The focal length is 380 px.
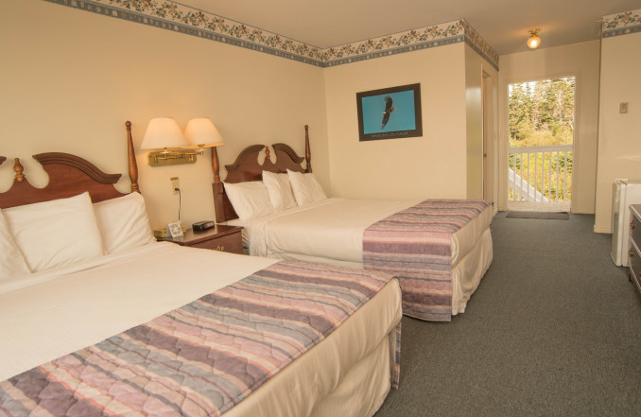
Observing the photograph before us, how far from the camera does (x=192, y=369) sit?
1.02 metres

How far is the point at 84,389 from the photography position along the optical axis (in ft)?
3.12

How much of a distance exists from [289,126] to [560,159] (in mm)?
4704

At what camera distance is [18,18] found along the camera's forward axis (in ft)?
7.10

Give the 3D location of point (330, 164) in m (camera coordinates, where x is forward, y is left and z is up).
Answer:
(5.12, -0.13, 0.59)

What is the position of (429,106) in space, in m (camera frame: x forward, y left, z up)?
(4.36, -1.21, 1.14)

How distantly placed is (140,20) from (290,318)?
263cm

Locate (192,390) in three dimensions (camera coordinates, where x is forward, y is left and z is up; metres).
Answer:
(0.93, 0.32, -0.45)

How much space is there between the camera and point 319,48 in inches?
189

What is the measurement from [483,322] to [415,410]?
3.40 ft

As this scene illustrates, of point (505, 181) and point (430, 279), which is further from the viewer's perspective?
point (505, 181)

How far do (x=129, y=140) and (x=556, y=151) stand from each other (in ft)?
20.6

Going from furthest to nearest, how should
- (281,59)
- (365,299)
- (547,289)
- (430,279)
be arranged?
(281,59) → (547,289) → (430,279) → (365,299)

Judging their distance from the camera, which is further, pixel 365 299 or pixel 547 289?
pixel 547 289

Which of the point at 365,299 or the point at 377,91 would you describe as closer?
the point at 365,299

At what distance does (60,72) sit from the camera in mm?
2353

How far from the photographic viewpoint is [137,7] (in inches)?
109

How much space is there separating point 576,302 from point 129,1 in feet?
12.6

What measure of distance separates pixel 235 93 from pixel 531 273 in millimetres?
3117

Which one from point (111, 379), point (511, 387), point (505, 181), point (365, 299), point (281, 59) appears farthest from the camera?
point (505, 181)

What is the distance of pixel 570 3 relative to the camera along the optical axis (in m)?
3.78

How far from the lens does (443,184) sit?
4424 millimetres

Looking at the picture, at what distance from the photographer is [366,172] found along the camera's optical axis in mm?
4892
